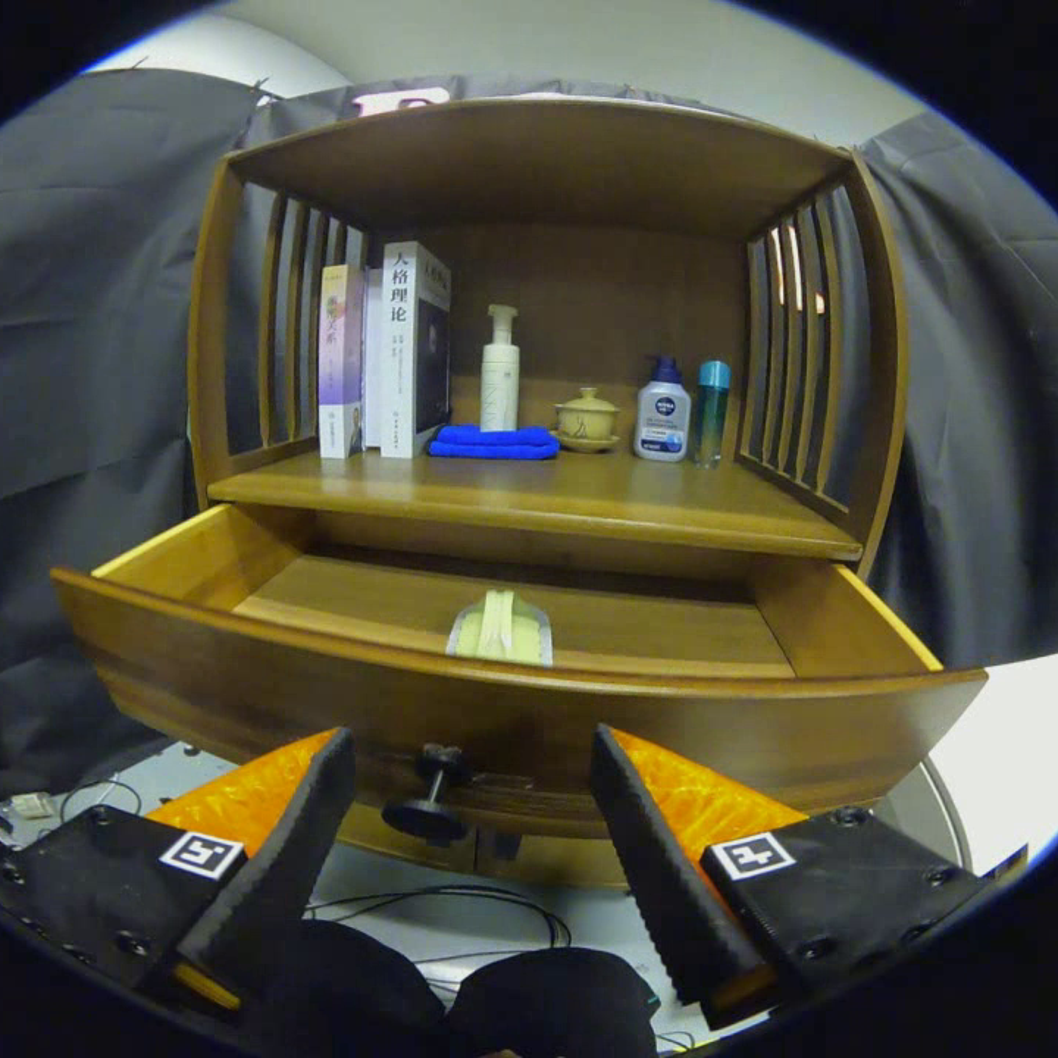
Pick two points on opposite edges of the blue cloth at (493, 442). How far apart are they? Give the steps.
Actual span: about 12.7 cm
Opposite edges: (434, 440), (557, 445)
Apparent span = sqrt((557 - 434)^2 + (445 - 440)^2) = 123 px
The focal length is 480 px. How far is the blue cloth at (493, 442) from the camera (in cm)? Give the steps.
Depth = focal length * actual span / apparent span = 480 * 12.7 / 123 = 49.6 cm
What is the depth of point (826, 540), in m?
0.27
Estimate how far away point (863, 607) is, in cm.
22.4
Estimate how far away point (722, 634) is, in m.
0.35
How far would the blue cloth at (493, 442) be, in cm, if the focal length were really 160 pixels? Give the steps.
Depth = focal length * actual span / apparent span = 160 * 12.7 / 123 = 16.5 cm
